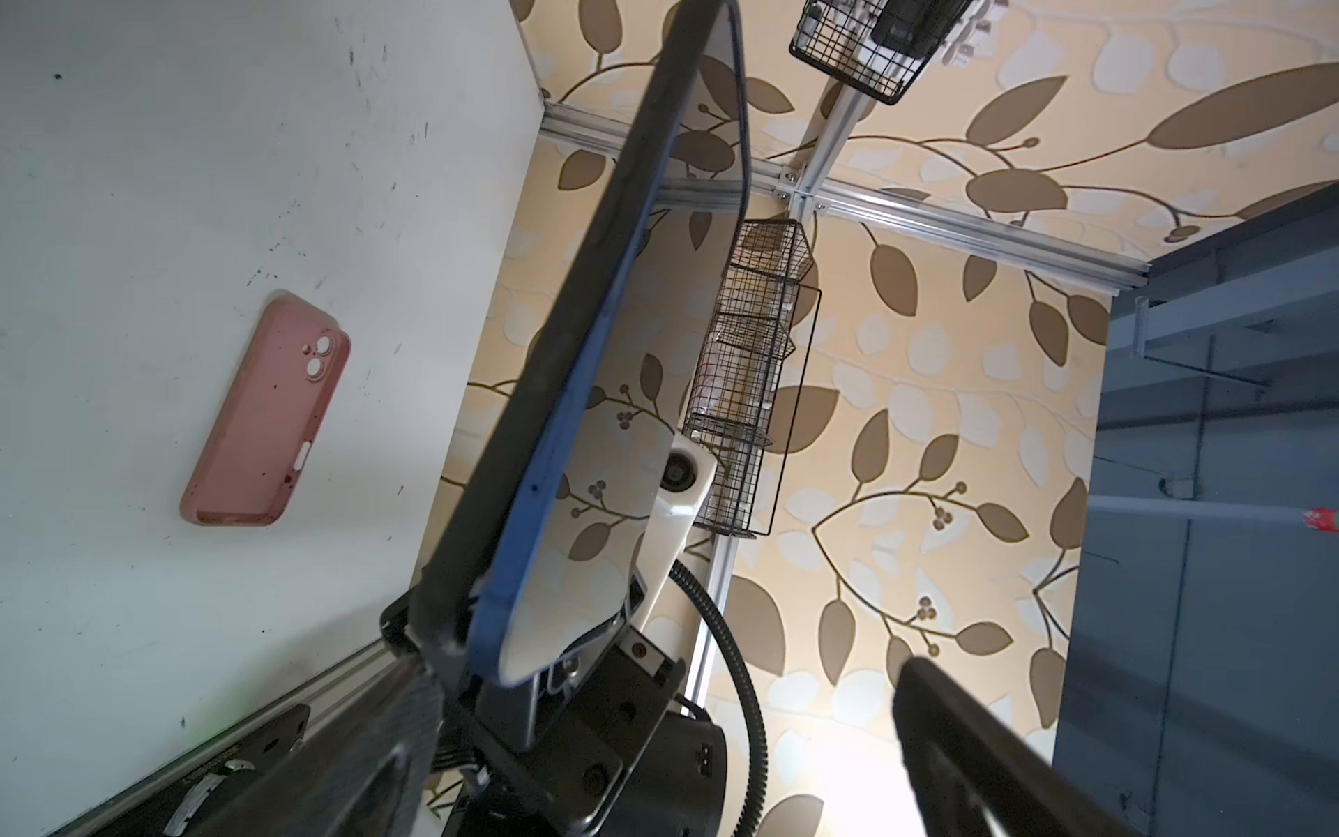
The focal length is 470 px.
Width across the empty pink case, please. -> The estimated width of the empty pink case is 7.1 centimetres.
